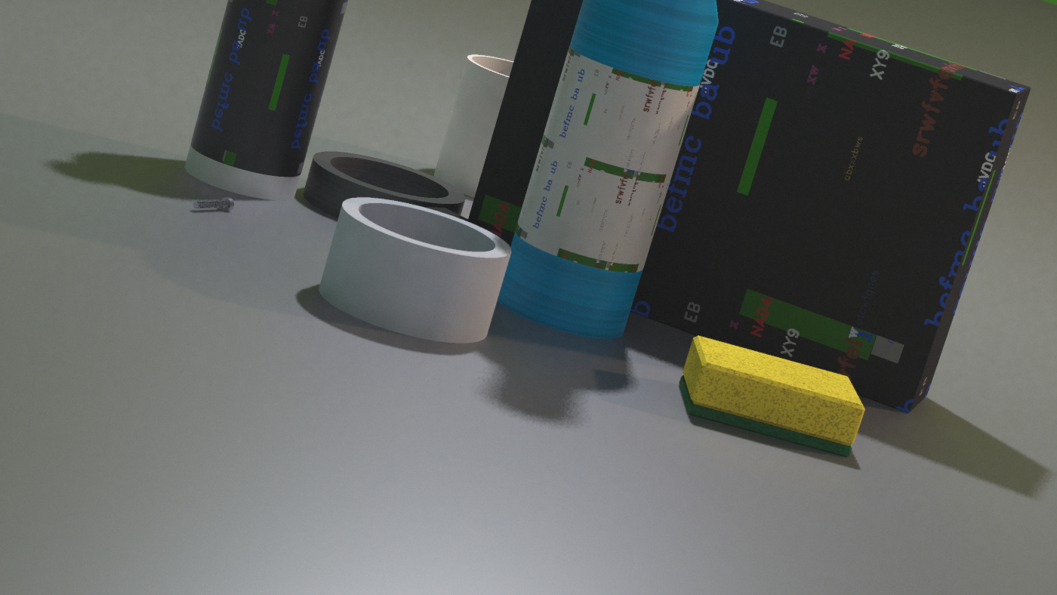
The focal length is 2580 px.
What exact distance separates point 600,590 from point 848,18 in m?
2.691

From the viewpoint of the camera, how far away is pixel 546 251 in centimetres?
143.7

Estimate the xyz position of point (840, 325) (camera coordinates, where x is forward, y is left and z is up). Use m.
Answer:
(1.494, -0.181, -0.016)

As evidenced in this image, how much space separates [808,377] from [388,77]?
786 millimetres

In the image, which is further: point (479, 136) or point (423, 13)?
point (423, 13)

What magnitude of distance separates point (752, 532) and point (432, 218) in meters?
0.316

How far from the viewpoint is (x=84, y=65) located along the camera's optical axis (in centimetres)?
177.8

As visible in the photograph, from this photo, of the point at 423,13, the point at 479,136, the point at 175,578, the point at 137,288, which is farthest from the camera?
the point at 423,13

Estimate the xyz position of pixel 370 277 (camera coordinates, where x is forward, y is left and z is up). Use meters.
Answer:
(1.339, 0.082, 0.010)

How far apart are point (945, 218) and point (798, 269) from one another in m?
0.091

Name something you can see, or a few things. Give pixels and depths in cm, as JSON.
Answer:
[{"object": "sponge", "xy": [771, 396], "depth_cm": 134.6}]

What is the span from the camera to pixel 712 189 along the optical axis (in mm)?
1508

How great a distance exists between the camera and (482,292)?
1354 mm

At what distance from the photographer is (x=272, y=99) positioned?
1.526 meters

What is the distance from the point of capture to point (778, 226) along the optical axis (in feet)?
4.915

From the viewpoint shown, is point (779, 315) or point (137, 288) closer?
point (137, 288)

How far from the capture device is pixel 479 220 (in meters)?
1.557

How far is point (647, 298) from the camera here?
153.0 cm
